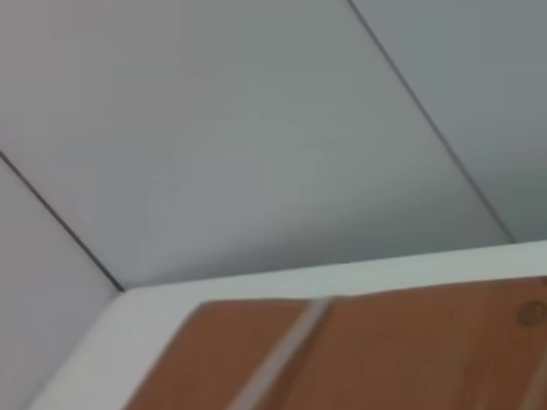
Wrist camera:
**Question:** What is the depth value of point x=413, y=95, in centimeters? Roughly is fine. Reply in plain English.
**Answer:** Seen from the camera, point x=413, y=95 lies at a depth of 64 centimeters.

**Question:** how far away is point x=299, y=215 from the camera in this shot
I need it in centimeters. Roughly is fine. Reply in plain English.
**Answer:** Point x=299, y=215 has a depth from the camera of 79 centimeters.

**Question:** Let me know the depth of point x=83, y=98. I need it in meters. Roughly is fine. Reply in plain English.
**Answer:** Point x=83, y=98 is at a depth of 0.81 meters.

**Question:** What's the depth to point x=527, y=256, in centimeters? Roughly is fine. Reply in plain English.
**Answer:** The depth of point x=527, y=256 is 61 centimeters.

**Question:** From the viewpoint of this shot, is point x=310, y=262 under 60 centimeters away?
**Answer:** no

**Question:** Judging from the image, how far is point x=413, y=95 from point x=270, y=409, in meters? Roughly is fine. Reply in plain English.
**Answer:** Point x=413, y=95 and point x=270, y=409 sit about 0.32 meters from each other.

